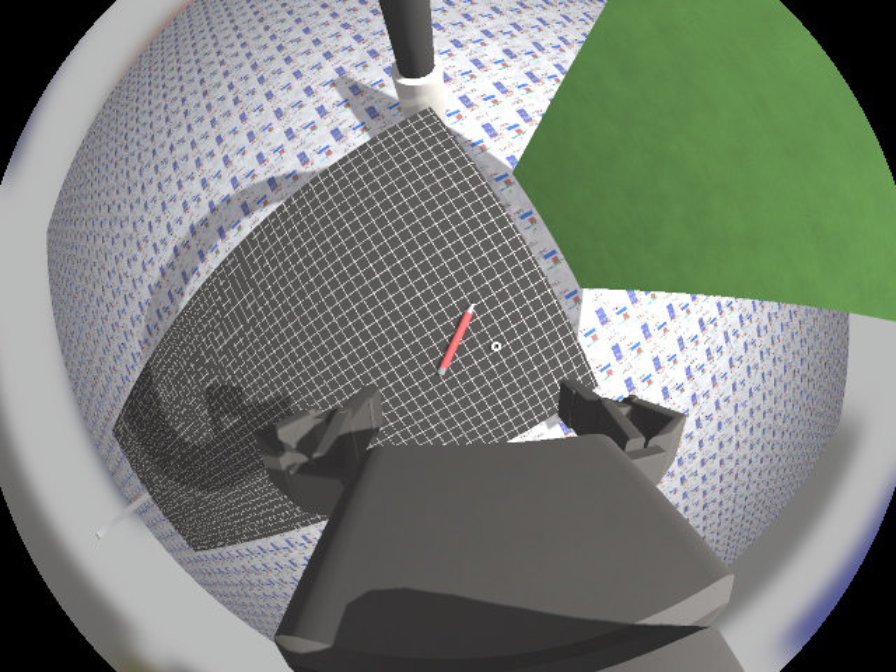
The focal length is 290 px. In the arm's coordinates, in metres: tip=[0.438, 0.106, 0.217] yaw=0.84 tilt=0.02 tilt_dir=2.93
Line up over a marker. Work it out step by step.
Marker: at (455, 339)
Where the gripper would land: (459, 329)
Offset right in the image ≈ -0.006 m
Offset up in the image ≈ -0.015 m
Image right, in the arm's axes = (cos(yaw), sin(yaw)) = (cos(0.84), sin(0.84)) = (0.667, 0.745)
Image up, in the arm's axes = (-sin(yaw), cos(yaw)) = (-0.745, 0.667)
Move = offset right * image right + offset up * image up = -0.006 * (0.667, 0.745) + (-0.015) * (-0.745, 0.667) = (0.007, -0.014) m
Target = tip + move = (0.438, 0.106) + (0.007, -0.014) = (0.445, 0.092) m
Distance to move = sqrt(0.007^2 + (-0.014)^2) = 0.016 m
Lined up already (within 0.02 m)? 0.016 < 0.02, so yes
